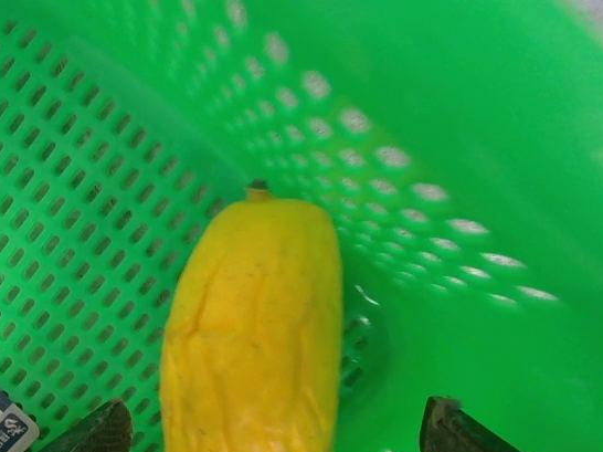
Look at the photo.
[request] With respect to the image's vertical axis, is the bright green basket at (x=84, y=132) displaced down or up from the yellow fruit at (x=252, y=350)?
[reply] Up
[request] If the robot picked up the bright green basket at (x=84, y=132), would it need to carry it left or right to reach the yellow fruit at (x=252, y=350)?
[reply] Right
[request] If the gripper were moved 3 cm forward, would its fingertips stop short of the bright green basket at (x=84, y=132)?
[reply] Yep
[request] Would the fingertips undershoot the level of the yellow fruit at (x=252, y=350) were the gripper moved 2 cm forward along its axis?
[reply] Nope
